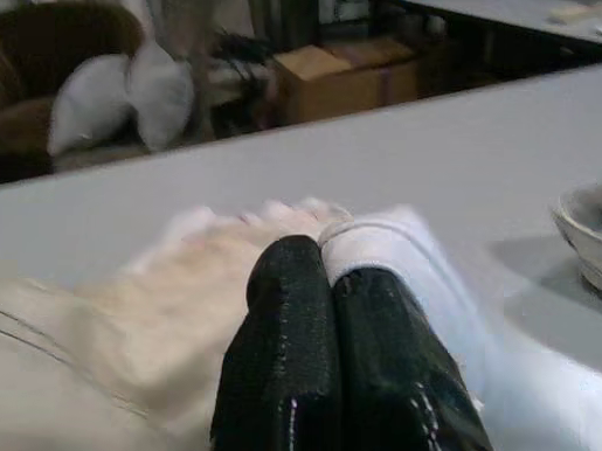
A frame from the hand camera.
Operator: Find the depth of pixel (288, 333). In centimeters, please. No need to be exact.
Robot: Approximately 6cm.
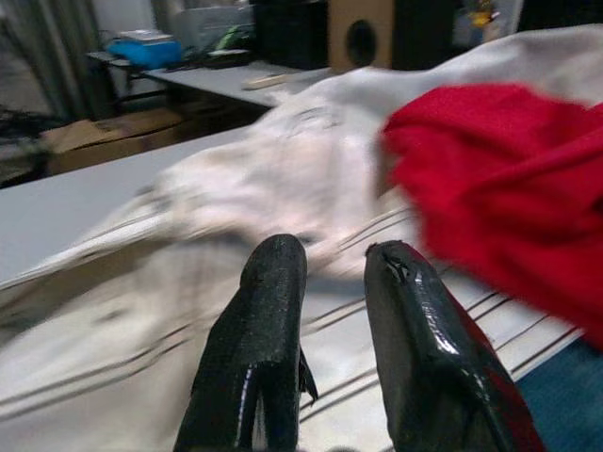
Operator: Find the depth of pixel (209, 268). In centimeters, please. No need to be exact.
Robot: Approximately 20cm.
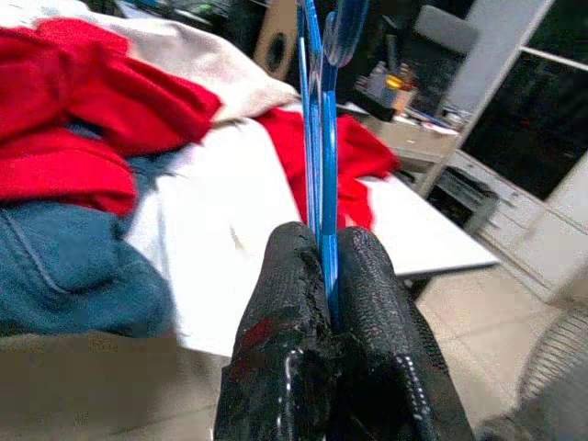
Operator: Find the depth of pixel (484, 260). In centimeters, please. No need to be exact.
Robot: Approximately 60cm.
